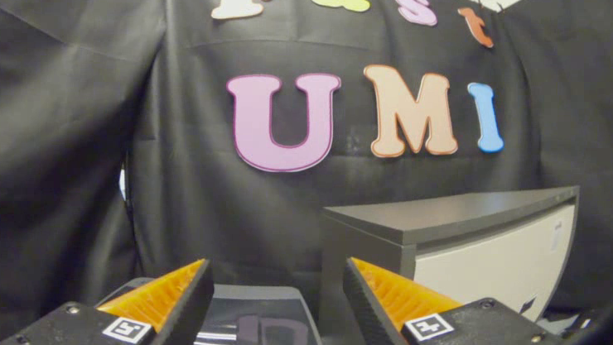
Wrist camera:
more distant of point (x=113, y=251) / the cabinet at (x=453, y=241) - Point (x=113, y=251).
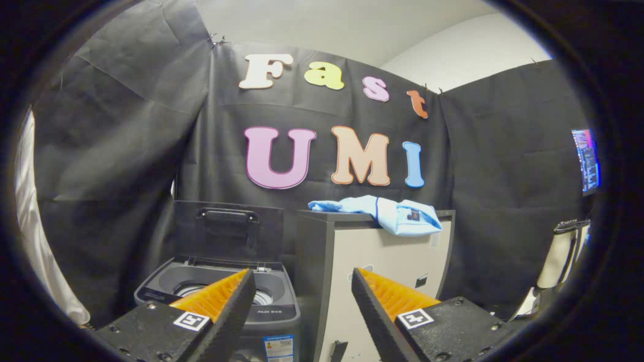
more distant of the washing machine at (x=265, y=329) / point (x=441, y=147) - Point (x=441, y=147).
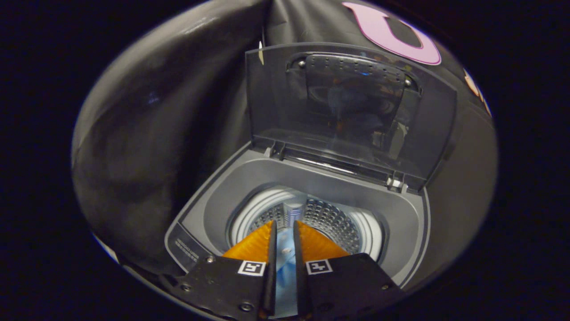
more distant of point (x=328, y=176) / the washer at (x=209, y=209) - Point (x=328, y=176).
